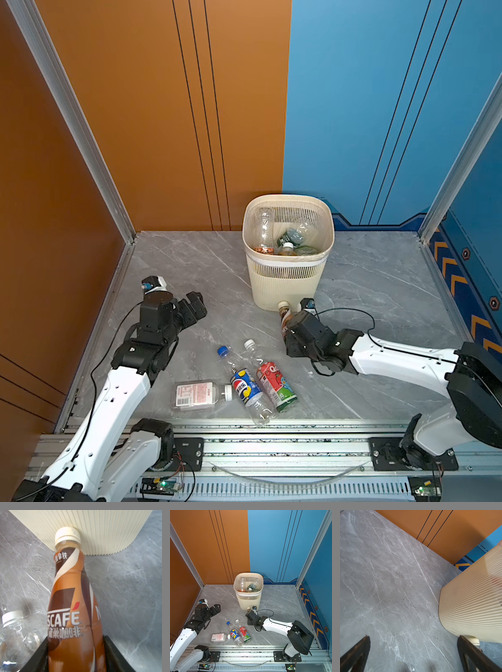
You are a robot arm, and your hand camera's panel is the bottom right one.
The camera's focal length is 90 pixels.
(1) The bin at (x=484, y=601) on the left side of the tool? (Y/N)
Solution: N
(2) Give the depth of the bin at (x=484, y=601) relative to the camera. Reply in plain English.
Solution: Along the camera's viewing axis, the bin at (x=484, y=601) is 208 mm out.
